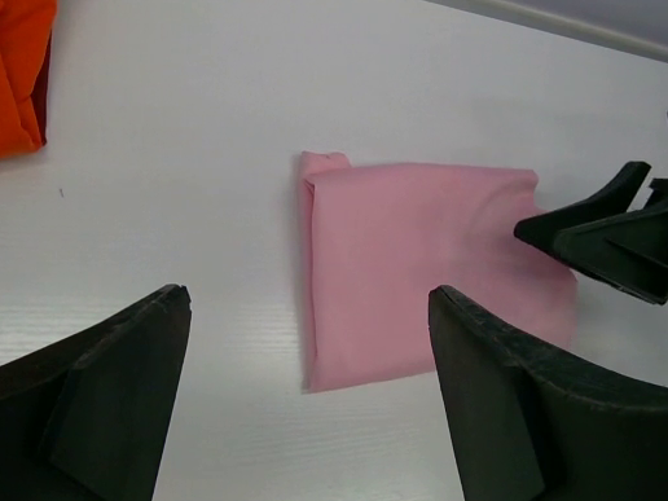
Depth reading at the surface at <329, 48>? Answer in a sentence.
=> I'd estimate 46.6 centimetres.
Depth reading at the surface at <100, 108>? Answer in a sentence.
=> I'd estimate 37.4 centimetres.
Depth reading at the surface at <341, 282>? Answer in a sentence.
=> I'd estimate 39.7 centimetres.
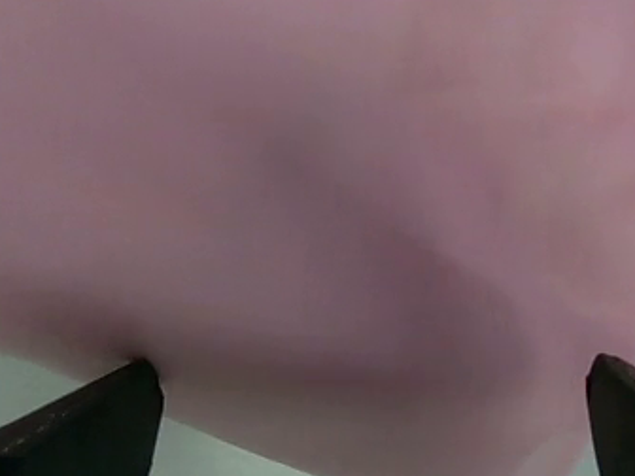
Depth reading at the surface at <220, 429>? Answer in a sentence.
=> I'd estimate 18.3 centimetres.
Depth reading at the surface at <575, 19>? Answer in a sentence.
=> I'd estimate 15.7 centimetres.
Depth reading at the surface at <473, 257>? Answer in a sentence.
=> I'd estimate 16.9 centimetres.
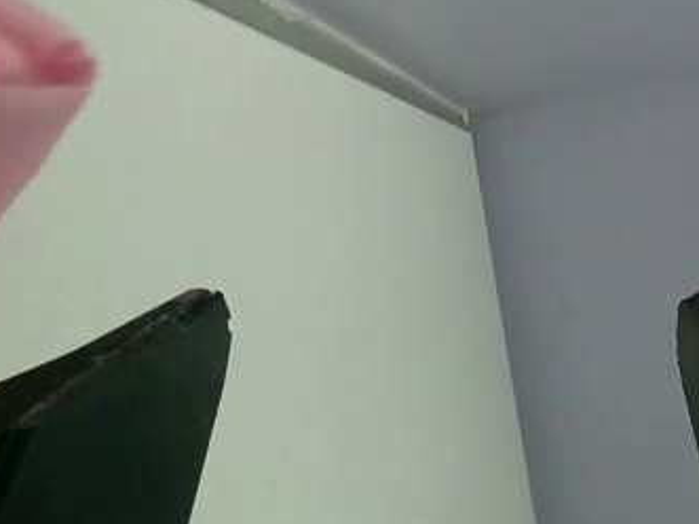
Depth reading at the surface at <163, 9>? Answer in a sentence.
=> I'd estimate 40.4 centimetres.
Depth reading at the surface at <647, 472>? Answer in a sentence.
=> I'd estimate 99.9 centimetres.
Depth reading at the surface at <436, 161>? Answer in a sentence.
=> I'd estimate 83.5 centimetres.
